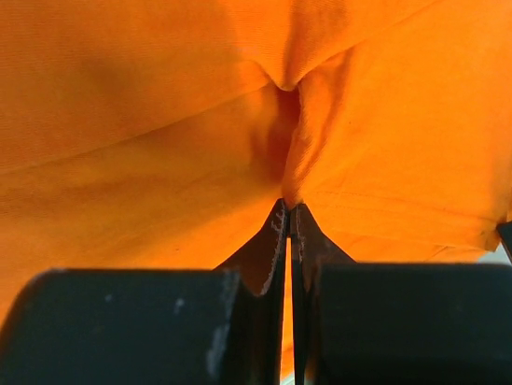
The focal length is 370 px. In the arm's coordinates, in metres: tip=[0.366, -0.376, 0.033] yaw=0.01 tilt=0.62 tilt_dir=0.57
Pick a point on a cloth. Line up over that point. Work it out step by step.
Cloth: pixel (398, 83)
Where the gripper would land: (275, 191)
Offset right in the image ≈ 0.060 m
Offset up in the image ≈ 0.038 m
Image right, in the arm's axes = (cos(yaw), sin(yaw)) = (cos(0.01), sin(0.01)) = (1.000, 0.010)
Image up, in the arm's axes = (-sin(yaw), cos(yaw)) = (-0.010, 1.000)
Move = offset right × image right + offset up × image up = 0.060 × (1.000, 0.010) + 0.038 × (-0.010, 1.000) = (0.060, 0.039) m
New position = tip + move = (0.366, -0.376) + (0.060, 0.039) = (0.426, -0.337) m
Distance to move = √(0.060² + 0.039²) = 0.072 m
Already lined up (within 0.02 m)? 0.072 ≥ 0.02, so no
